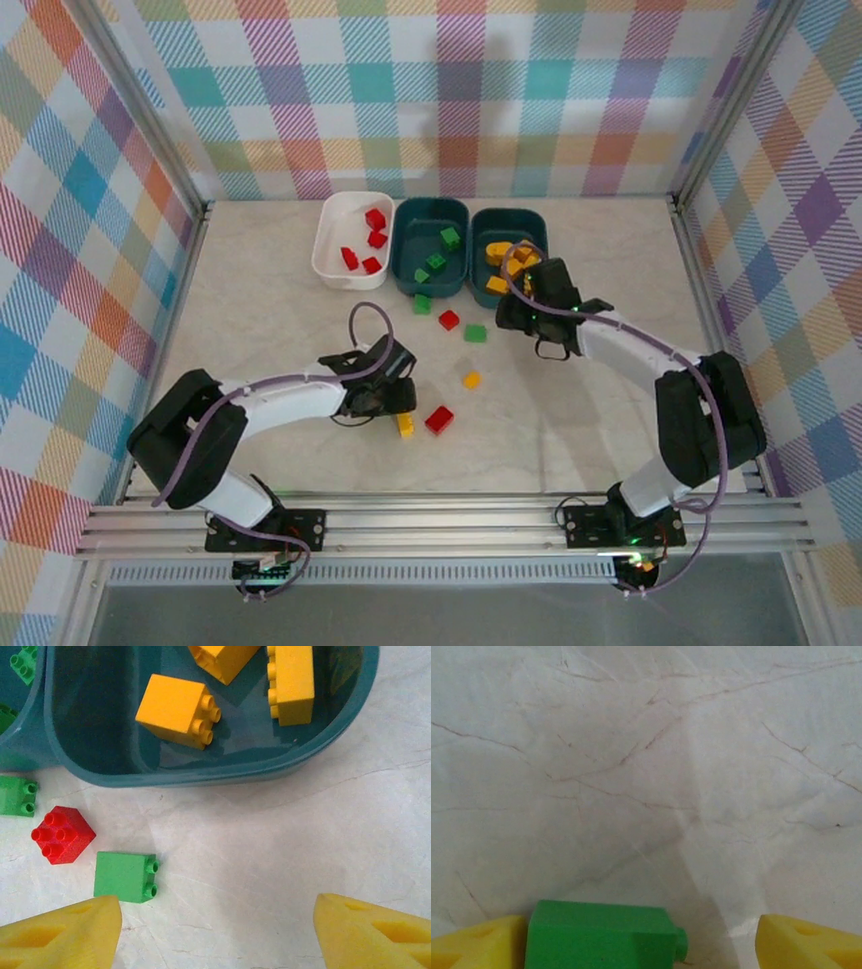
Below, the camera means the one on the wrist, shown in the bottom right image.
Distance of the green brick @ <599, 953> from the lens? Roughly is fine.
That's 8 cm.
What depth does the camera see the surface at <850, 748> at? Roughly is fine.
Looks like 11 cm.
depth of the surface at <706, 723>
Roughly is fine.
The depth is 10 cm.
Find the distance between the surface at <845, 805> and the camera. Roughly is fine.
Looks like 11 cm.
